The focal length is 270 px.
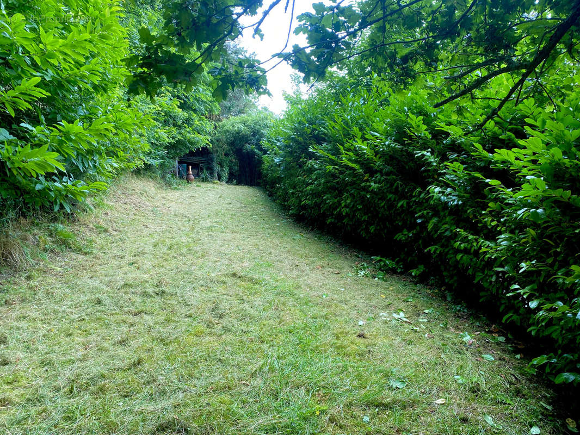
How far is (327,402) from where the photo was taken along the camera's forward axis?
161 centimetres

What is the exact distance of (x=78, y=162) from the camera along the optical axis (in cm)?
301

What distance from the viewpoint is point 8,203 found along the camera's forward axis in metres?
3.12

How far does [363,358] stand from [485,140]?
2250 millimetres

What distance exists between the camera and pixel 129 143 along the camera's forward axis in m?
4.82

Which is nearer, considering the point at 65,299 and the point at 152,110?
the point at 65,299

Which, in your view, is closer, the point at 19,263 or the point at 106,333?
the point at 106,333

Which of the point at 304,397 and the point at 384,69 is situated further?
the point at 384,69

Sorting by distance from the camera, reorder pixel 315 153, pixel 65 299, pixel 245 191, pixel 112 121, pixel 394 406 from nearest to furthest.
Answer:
pixel 394 406 < pixel 65 299 < pixel 112 121 < pixel 315 153 < pixel 245 191

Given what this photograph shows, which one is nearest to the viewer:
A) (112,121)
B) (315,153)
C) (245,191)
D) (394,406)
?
(394,406)

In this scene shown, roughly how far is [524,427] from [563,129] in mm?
1685

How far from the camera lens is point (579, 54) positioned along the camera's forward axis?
1.58 m

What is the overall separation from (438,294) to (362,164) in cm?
220

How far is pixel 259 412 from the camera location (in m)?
1.54

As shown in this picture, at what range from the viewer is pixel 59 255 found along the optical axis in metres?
3.44

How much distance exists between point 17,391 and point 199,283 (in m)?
1.68

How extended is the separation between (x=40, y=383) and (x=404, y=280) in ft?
11.9

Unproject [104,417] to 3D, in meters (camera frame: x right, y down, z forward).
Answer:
(-1.04, 1.12, 1.48)

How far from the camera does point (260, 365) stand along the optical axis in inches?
75.0

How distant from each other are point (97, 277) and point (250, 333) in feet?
6.98

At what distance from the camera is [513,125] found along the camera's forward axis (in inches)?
86.5

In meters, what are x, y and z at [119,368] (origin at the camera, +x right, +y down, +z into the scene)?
(-1.19, 1.05, 1.85)

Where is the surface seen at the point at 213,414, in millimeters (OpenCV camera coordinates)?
(-441, 1127, 1521)
